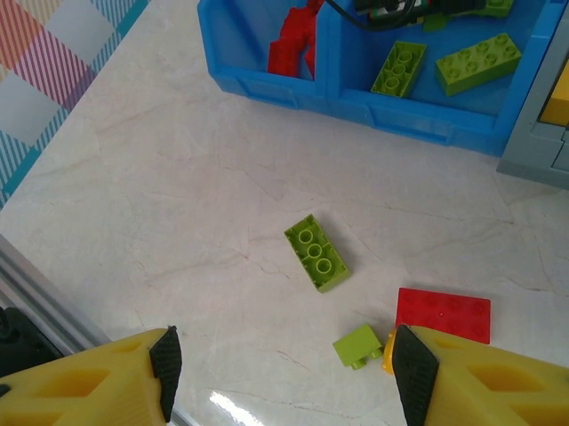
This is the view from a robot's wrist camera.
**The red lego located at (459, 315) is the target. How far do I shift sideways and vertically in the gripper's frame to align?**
13 centimetres right and 11 centimetres down

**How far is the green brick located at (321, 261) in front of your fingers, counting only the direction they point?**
around 19 centimetres

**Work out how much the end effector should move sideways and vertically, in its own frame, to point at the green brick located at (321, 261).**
3 centimetres right and 10 centimetres down

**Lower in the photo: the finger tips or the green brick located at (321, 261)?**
the finger tips

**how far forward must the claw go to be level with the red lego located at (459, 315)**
around 13 centimetres

